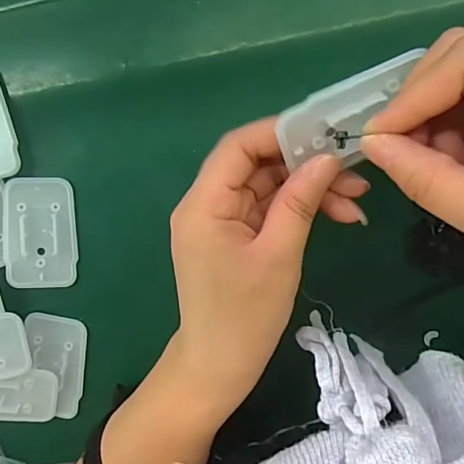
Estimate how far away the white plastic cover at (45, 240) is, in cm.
28.8
